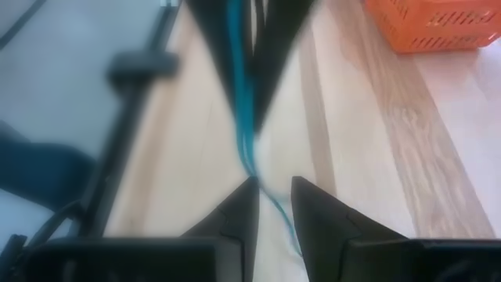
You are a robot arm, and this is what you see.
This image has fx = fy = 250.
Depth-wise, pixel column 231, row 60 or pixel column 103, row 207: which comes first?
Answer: The closer one is pixel column 231, row 60.
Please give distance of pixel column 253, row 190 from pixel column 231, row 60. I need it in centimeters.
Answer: Estimated: 5.1 cm.
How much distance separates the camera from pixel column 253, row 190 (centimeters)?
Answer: 8.9 cm from the camera.
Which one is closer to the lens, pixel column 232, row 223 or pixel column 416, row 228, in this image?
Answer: The closer one is pixel column 232, row 223.
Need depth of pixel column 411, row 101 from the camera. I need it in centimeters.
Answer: Pixel column 411, row 101 sits about 20.3 cm away.
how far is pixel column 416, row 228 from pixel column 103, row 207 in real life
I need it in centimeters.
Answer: They're about 19.2 cm apart.
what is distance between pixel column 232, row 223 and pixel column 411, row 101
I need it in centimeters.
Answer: I'd say 19.9 cm.
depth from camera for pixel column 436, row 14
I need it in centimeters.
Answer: Looks like 19.6 cm.
